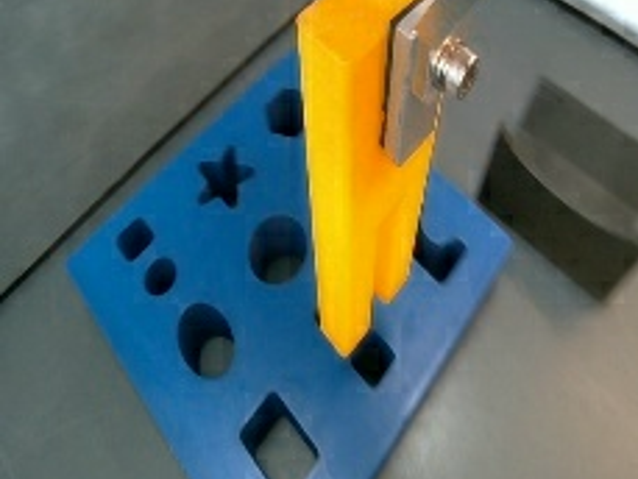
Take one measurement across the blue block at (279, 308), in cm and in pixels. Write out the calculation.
Actual size ≈ 22.7 cm
Edges: (146, 188), (405, 421)
Size in pixels = √((405 − 146)² + (421 − 188)²) = 348 px
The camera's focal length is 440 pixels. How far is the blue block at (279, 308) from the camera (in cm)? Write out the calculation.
Depth = focal length × actual size ÷ size in pixels = 440 × 22.7 ÷ 348 = 28.7 cm
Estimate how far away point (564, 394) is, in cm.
31.5
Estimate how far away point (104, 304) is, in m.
0.294
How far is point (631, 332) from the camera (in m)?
0.334
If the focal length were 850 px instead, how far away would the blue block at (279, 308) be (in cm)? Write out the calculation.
Depth = focal length × actual size ÷ size in pixels = 850 × 22.7 ÷ 348 = 55.4 cm
